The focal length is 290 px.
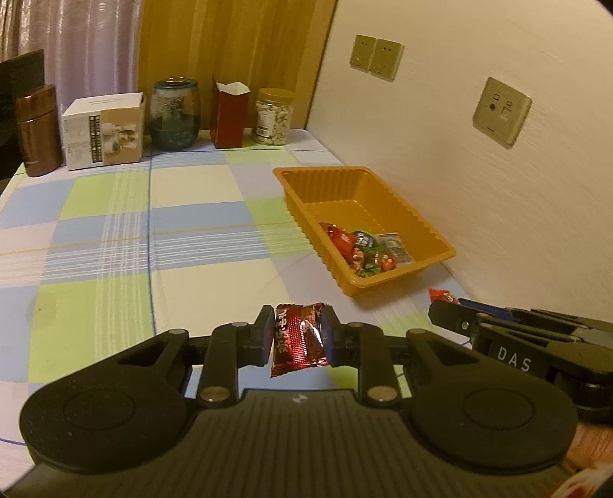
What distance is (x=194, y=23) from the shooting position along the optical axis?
0.509 metres

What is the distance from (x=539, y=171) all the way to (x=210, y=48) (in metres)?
0.737

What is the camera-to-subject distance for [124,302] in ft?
0.999

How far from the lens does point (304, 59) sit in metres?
0.692

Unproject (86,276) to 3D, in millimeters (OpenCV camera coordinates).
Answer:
(-289, 47, 313)

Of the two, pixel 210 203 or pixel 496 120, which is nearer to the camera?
pixel 496 120

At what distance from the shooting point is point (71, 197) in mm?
419

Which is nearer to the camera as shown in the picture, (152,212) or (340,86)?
(152,212)

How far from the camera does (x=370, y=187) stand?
1.800 ft

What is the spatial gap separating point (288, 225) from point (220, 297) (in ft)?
0.602

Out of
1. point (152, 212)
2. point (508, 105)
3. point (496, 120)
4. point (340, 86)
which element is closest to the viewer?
point (508, 105)

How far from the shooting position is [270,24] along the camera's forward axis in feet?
1.920

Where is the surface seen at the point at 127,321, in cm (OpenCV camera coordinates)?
(-20.1, 9.4, 28.7)

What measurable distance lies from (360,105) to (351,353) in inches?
25.59

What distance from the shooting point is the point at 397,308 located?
0.383m

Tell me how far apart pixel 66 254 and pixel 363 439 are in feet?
1.497

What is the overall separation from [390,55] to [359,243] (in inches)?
16.11

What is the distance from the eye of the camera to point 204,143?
66.0 centimetres

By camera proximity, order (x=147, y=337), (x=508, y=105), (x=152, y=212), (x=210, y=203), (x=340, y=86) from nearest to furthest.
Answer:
(x=147, y=337) → (x=508, y=105) → (x=152, y=212) → (x=210, y=203) → (x=340, y=86)

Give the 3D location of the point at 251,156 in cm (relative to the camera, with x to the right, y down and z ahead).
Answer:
(-11.0, -20.3, 64.9)

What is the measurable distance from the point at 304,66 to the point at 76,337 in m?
0.815

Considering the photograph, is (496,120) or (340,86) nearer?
(496,120)

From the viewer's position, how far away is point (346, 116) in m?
0.675
